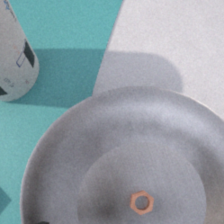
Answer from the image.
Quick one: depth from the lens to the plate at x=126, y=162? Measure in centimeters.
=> Maybe 17.1cm.
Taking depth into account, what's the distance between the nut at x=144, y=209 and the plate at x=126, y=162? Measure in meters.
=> It comes to 0.038m.
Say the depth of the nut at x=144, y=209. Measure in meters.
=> Depth: 0.156m.
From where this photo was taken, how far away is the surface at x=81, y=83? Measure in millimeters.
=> It's 193mm away.
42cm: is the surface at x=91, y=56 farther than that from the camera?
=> nope
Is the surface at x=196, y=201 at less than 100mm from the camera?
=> nope
